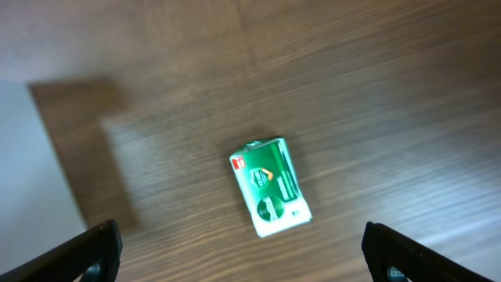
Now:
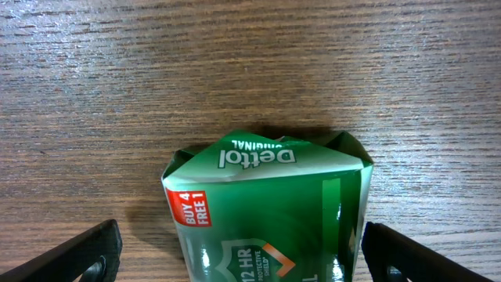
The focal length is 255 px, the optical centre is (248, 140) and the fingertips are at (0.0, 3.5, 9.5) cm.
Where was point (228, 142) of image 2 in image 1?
[245, 145]
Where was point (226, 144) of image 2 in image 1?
[245, 146]
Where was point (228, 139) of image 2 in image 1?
[245, 144]
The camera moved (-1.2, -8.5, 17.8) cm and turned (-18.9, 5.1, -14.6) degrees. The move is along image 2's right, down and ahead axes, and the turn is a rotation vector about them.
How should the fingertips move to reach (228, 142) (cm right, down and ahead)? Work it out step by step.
Match in image 1: (245, 145)
Lens distortion: small
Corrected for the turn = (245, 145) rotated by (18.9, -5.1, 14.6) degrees = (231, 55)
Shift in y = 55 − 142 = -87 px
Pixels from centre = 55 − 140 = -85 px
Depth = (focal length × move down − pixels from centre × move ahead) ÷ shift = (255 × (-8.5) − (-85) × 17.8) ÷ (-87) = (-2167.5 − (-1513)) ÷ (-87) = -654.5 ÷ (-87) = 7.5 cm
Right of the camera = (x − centre x) × depth ÷ focal length = (228 − 248) × 7.5 ÷ 255 = -0.6 cm
Down from the camera = (y − centre y) × depth ÷ focal length = (142 − 140) × 7.5 ÷ 255 = 0.1 cm
Offset = (right, down, depth) − fingertips = (-0.6, 0.1, 7.5) − (0.0, 3.5, 9.5) = (-0.6, -3.4, -2.0) cm
Between the fingers? no
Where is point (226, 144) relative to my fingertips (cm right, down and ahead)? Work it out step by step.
Match in image 1: (245, 146)
Lens distortion: small
Corrected for the turn = (245, 146) rotated by (18.9, -5.1, 14.6) degrees = (231, 56)
Shift in y = 56 − 144 = -88 px
Pixels from centre = 56 − 140 = -84 px
Depth = (focal length × move down − pixels from centre × move ahead) ÷ shift = (255 × (-8.5) − (-84) × 17.8) ÷ (-88) = (-2167.5 − (-1495.2)) ÷ (-88) = -672.3 ÷ (-88) = 7.6 cm
Right of the camera = (x − centre x) × depth ÷ focal length = (226 − 248) × 7.6 ÷ 255 = -0.7 cm
Down from the camera = (y − centre y) × depth ÷ focal length = (144 − 140) × 7.6 ÷ 255 = 0.1 cm
Offset = (right, down, depth) − fingertips = (-0.7, 0.1, 7.6) − (0.0, 3.5, 9.5) = (-0.7, -3.4, -1.9) cm
Between the fingers? no
